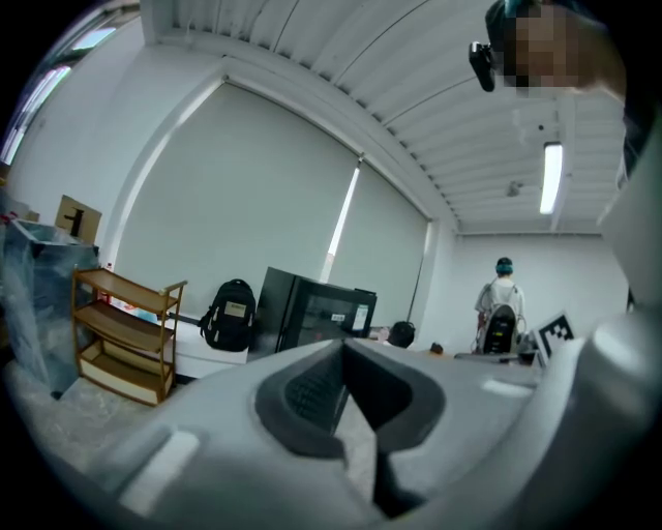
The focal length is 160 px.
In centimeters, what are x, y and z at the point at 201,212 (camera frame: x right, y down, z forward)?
(-93.4, -35.9, 86.8)

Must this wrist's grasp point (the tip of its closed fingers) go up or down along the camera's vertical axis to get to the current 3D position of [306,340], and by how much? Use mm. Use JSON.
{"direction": "down", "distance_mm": 188}

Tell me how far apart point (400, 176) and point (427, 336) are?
246.6 centimetres

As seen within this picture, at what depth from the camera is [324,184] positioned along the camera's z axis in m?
1.377

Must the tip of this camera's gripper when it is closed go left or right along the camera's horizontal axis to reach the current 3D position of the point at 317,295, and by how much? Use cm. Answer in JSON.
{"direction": "left", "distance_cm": 6.2}

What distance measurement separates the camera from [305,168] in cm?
126.4

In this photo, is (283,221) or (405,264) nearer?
(283,221)

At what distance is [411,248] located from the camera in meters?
2.114

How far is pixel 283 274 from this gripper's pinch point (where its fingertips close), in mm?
455

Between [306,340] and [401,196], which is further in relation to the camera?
[401,196]

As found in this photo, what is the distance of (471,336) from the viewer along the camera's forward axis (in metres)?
2.057

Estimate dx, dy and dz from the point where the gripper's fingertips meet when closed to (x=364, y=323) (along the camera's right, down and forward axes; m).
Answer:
(0.115, 0.192, 0.504)

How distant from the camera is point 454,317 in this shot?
93.34 inches

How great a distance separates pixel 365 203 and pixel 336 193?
0.359 meters

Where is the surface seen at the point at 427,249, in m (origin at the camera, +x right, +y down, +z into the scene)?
(1.492, -0.224, 2.290)

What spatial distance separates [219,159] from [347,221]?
1214 millimetres

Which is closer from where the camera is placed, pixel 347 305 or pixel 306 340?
pixel 306 340

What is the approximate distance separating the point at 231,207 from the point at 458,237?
3.658 metres

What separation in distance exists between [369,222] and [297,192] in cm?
83.2

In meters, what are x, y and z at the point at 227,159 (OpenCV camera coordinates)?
(-0.812, -0.785, 0.911)

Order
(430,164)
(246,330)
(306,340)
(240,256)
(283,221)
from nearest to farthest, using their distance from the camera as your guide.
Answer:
(306,340) → (246,330) → (240,256) → (283,221) → (430,164)

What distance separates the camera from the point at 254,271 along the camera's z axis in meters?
1.130

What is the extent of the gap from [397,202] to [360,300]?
1.792m

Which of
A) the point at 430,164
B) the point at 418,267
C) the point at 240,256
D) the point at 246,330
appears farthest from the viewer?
the point at 418,267

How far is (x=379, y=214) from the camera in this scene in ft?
5.682

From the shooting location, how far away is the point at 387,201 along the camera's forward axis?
1.799 meters

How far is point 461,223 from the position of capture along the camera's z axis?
2513 millimetres
